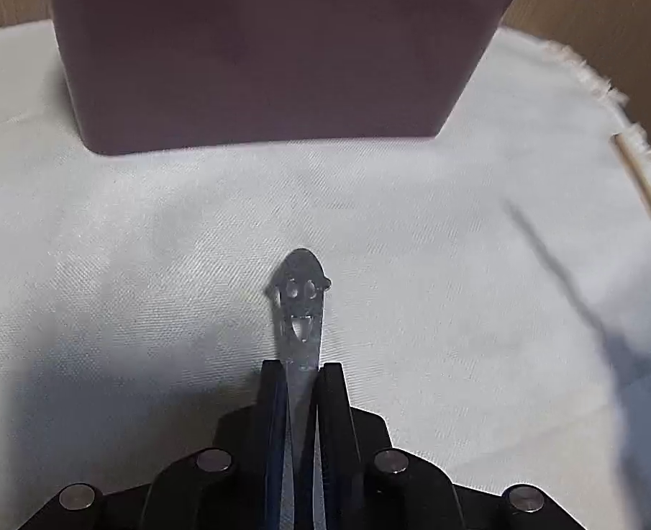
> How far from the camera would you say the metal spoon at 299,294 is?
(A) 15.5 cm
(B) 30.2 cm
A
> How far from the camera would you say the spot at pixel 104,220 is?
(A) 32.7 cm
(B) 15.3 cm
B
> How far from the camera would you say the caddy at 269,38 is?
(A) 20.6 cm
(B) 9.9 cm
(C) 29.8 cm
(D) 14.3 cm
D
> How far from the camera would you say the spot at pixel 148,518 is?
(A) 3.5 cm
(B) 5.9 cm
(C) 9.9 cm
B
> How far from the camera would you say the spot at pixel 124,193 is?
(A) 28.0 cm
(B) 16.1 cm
B
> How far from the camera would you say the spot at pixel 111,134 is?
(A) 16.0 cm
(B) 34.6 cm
A
